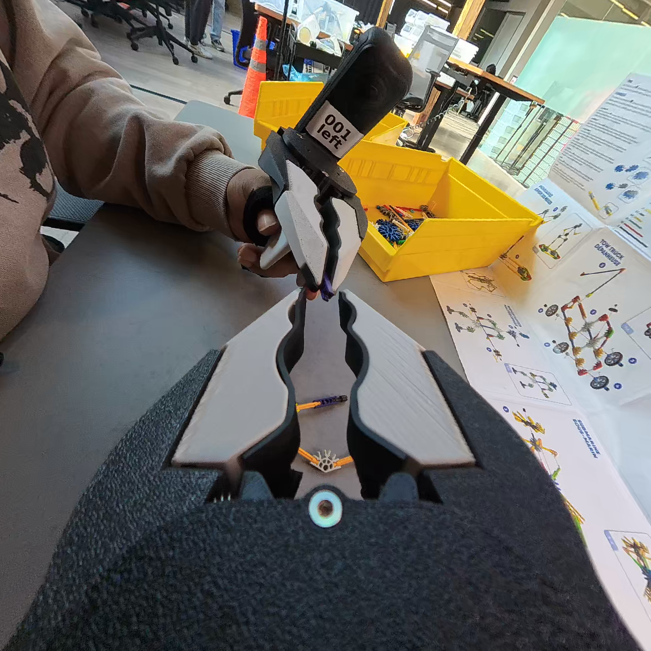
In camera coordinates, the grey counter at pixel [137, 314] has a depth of 24.4 centimetres.
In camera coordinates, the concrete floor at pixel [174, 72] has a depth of 290.8 centimetres.
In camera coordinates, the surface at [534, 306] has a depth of 42.9 centimetres.
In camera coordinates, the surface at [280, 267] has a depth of 25.7 centimetres.
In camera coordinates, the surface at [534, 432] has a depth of 29.4 centimetres.
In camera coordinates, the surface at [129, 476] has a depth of 6.1 centimetres.
